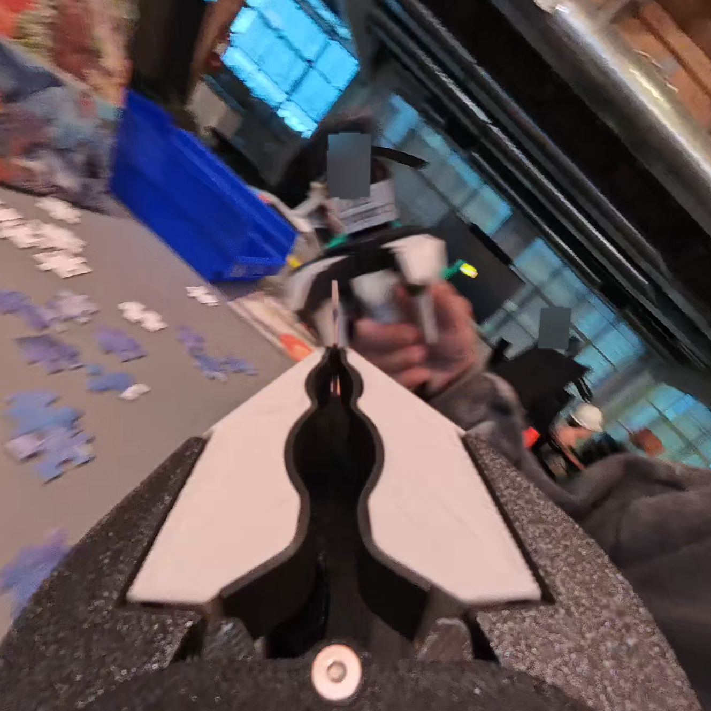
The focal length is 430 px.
From the lens, the blue bin at <196, 207> is about 543 millimetres away.
Between the grey sleeve at <690, 574> and point <634, 688>, the distance is 319 millimetres.
Point <385, 388> has a depth from the camera of 112 millimetres.
Of point <347, 285> and point <637, 640>, the more remote from the camera is point <347, 285>.
The actual distance between the blue bin at <196, 207> and point <385, 388> is close to 514 millimetres.
From the viewpoint of this photo, the grey sleeve at <690, 574> is 285 millimetres away.
The depth gap between point <642, 614> and the farther point <314, 236> is 1531 millimetres.
In this image, the depth of point <179, 440> is roughly 299 millimetres.
